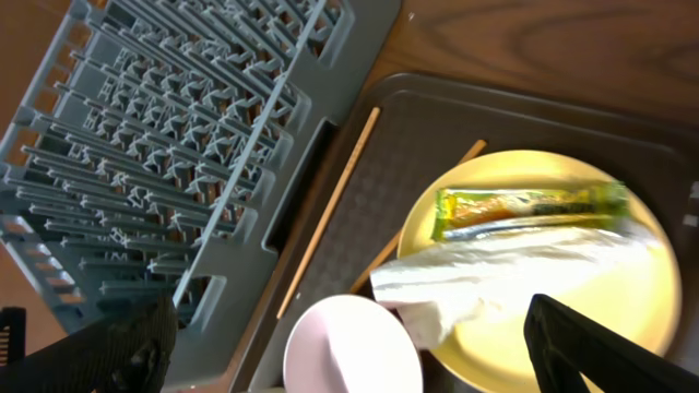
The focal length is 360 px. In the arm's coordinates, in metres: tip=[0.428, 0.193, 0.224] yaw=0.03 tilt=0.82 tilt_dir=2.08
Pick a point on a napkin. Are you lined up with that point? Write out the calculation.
Napkin: at (493, 272)
Going straight down, the gripper lands at: (468, 307)
Error right in the picture ~ 0.021 m
Error up in the picture ~ 0.026 m
Picture right, in the arm's axes = (cos(yaw), sin(yaw)) = (cos(0.03), sin(0.03)) = (1.000, 0.030)
Picture up, in the arm's axes = (-sin(yaw), cos(yaw)) = (-0.030, 1.000)
Move = error right * picture right + error up * picture up = 0.021 * (1.000, 0.030) + 0.026 * (-0.030, 1.000) = (0.020, 0.027) m
Target = tip + move = (0.428, 0.193) + (0.020, 0.027) = (0.448, 0.220) m
Length of the move = sqrt(0.020**2 + 0.027**2) = 0.034 m
Lined up (within 0.02 m)? 0.034 >= 0.02, so no
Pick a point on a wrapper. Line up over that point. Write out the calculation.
Wrapper: at (529, 207)
Going straight down, the gripper lands at: (468, 307)
Error right in the picture ~ 0.052 m
Error up in the picture ~ 0.073 m
Picture right, in the arm's axes = (cos(yaw), sin(yaw)) = (cos(0.03), sin(0.03)) = (1.000, 0.030)
Picture up, in the arm's axes = (-sin(yaw), cos(yaw)) = (-0.030, 1.000)
Move = error right * picture right + error up * picture up = 0.052 * (1.000, 0.030) + 0.073 * (-0.030, 1.000) = (0.050, 0.075) m
Target = tip + move = (0.428, 0.193) + (0.050, 0.075) = (0.478, 0.268) m
Length of the move = sqrt(0.050**2 + 0.075**2) = 0.090 m
Lined up before moving (within 0.02 m)? 0.090 >= 0.02, so no
